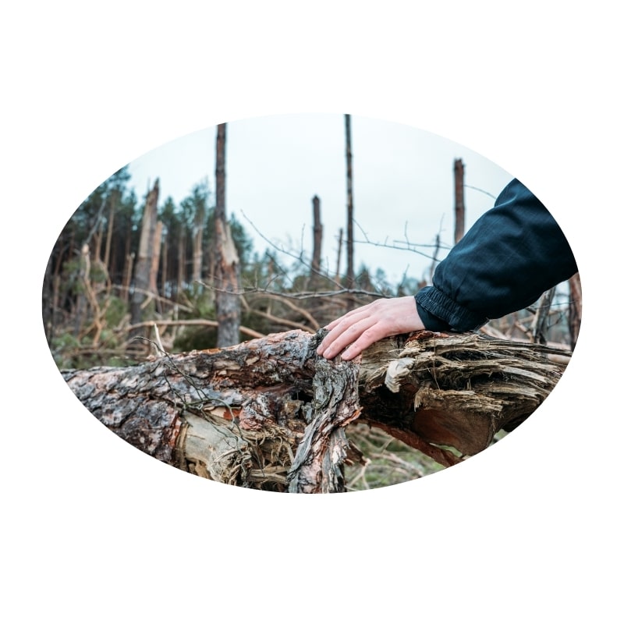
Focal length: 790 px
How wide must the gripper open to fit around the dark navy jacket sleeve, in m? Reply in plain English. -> From the image, the width of the dark navy jacket sleeve is estimated at 0.15 m.
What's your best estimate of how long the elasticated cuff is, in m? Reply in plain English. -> The object referred to as the elasticated cuff is roughly 0.11 m long.
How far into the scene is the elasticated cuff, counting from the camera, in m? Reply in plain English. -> Measured from the camera, the elasticated cuff is 1.25 m away.
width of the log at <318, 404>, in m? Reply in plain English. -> The true width of the log at <318, 404> is 0.25 m.
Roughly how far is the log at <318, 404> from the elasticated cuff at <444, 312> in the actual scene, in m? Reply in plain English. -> As the crow flies, the log at <318, 404> to the elasticated cuff at <444, 312> is 0.25 m.
